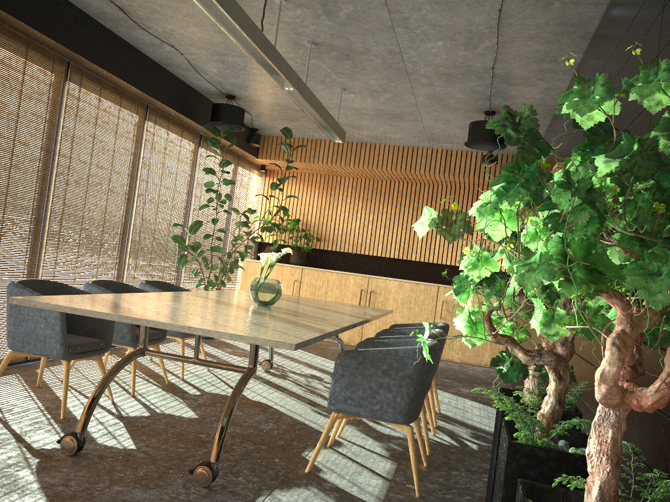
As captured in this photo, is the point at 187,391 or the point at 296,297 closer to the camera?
the point at 187,391

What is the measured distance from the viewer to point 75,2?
17.8 ft

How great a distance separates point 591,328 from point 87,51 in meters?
5.77

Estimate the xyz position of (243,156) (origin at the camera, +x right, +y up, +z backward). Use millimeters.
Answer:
(-1613, 1671, -10256)

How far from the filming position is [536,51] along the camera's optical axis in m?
5.19

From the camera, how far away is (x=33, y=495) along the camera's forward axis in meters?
2.98

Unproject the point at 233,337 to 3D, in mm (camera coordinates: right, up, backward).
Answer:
(-553, -471, -3153)

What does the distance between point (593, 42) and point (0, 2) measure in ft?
15.7

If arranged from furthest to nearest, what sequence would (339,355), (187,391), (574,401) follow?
1. (187,391)
2. (339,355)
3. (574,401)

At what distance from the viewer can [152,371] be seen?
616 cm

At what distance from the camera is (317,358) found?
27.4 ft

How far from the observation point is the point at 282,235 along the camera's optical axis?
1129 centimetres

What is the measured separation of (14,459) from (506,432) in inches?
115

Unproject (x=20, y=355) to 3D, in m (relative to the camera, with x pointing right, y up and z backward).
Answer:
(-2.45, -0.81, -4.52)

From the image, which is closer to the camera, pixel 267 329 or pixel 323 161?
pixel 267 329

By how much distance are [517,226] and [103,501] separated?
2653mm

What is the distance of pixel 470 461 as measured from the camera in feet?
14.7

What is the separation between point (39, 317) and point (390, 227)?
7333 millimetres

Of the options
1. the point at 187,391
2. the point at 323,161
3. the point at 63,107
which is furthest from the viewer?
the point at 323,161

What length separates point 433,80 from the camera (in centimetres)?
628

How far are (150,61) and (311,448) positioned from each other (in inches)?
191

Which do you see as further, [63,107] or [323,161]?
[323,161]

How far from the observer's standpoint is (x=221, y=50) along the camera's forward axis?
6.20 meters
